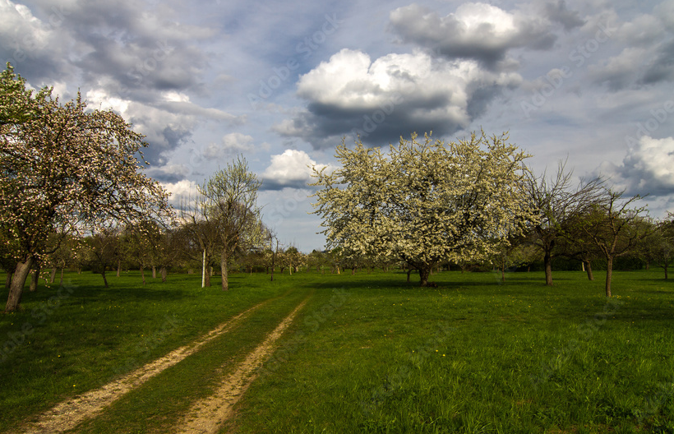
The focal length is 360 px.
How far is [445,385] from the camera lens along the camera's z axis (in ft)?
22.8

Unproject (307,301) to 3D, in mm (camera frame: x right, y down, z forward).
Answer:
(-2036, 6012, 25631)

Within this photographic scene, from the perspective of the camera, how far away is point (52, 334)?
12.8 metres

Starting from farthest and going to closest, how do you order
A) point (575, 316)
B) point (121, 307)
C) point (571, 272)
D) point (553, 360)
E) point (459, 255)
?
point (571, 272) > point (459, 255) > point (121, 307) > point (575, 316) > point (553, 360)

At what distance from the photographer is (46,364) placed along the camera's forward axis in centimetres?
983

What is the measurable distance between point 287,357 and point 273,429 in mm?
4481

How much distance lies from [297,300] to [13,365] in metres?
17.9

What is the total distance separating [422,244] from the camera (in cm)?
2756

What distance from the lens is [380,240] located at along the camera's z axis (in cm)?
2813

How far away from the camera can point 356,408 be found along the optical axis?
629 centimetres

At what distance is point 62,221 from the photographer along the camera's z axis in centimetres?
1742

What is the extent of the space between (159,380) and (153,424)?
2606mm

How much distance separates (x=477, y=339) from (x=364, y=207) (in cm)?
1968

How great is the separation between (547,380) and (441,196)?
869 inches

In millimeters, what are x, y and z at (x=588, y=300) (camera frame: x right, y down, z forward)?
(13448, 4467, 18967)

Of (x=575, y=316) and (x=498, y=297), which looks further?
(x=498, y=297)

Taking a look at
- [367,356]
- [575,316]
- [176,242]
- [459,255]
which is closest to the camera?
[367,356]

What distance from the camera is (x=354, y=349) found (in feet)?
34.6

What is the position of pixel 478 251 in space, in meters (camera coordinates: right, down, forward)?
(11.32, 2.79, 28.38)

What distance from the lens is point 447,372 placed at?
7.59m

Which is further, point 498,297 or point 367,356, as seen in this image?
point 498,297

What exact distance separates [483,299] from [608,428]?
1669 centimetres

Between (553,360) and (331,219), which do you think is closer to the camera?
(553,360)
